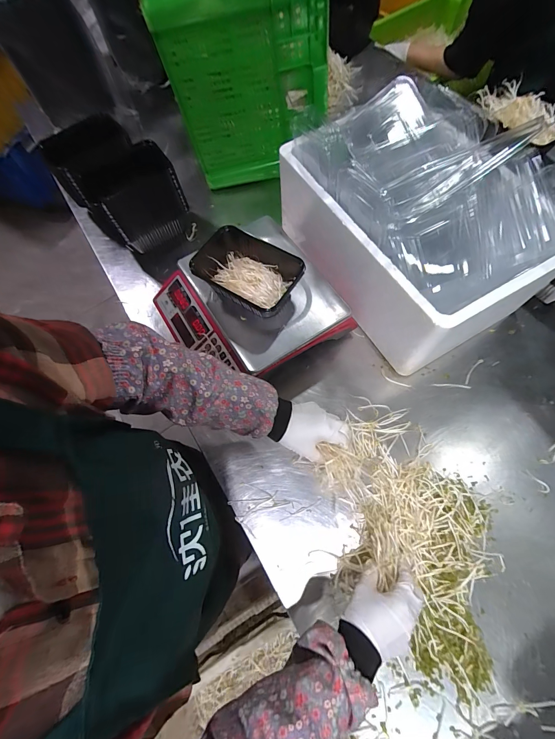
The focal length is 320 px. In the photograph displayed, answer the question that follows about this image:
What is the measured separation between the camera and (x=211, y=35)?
55.5cm

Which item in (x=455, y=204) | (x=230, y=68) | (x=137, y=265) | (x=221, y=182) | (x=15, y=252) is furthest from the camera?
(x=15, y=252)

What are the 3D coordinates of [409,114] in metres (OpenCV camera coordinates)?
(0.220, -0.425, 0.534)

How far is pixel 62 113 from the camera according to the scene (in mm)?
819

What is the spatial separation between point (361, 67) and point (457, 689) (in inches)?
61.79

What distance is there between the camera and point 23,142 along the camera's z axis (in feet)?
4.487

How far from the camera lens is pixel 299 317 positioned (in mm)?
578

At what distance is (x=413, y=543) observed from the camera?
20.66 inches

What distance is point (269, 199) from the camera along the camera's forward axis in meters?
0.847

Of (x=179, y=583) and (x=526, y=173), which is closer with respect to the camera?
(x=179, y=583)

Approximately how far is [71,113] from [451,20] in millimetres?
1760

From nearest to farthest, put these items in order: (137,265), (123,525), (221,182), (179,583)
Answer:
(123,525) < (179,583) < (137,265) < (221,182)

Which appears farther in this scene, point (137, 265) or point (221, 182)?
point (221, 182)

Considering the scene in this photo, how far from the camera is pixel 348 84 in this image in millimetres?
994

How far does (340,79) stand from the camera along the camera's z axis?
1.009m

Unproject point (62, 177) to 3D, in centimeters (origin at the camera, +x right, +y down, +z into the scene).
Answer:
(-46.5, -41.5, 69.4)

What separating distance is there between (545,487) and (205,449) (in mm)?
605

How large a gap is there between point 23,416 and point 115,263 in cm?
63.7

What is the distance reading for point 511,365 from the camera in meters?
0.647

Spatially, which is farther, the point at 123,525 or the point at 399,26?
the point at 399,26

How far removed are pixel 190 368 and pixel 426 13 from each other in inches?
77.77

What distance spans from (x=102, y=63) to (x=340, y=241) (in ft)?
2.734

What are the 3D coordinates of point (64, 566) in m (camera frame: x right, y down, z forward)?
(-0.160, 0.148, 0.241)
